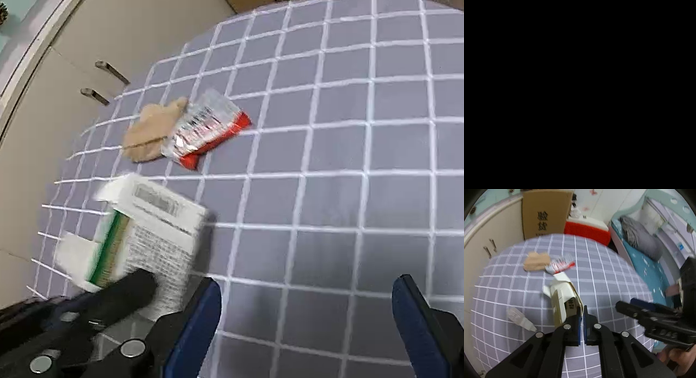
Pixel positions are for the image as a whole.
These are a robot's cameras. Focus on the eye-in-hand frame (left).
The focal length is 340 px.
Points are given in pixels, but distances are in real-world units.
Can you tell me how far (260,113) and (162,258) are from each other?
0.122 m

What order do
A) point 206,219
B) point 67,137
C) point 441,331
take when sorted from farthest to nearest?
point 67,137 > point 206,219 > point 441,331

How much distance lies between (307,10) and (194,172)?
0.166 metres

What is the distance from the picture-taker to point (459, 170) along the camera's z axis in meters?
0.146

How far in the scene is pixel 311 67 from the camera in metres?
0.227

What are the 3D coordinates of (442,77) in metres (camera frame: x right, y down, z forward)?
(0.126, -0.071, 0.169)

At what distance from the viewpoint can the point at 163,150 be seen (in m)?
0.253

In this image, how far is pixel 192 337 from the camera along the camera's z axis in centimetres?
8.7

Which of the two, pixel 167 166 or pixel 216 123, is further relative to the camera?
pixel 167 166

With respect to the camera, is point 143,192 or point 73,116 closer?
point 143,192

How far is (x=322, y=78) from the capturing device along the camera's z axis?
0.715ft

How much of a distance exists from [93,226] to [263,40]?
225 mm

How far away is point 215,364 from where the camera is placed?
0.600ft

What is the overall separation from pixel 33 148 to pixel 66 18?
0.877ft

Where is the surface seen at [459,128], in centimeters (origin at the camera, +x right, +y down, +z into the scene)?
(12.4, -3.5, 15.4)

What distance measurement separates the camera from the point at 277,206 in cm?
20.0

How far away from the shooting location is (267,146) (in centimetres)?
22.0
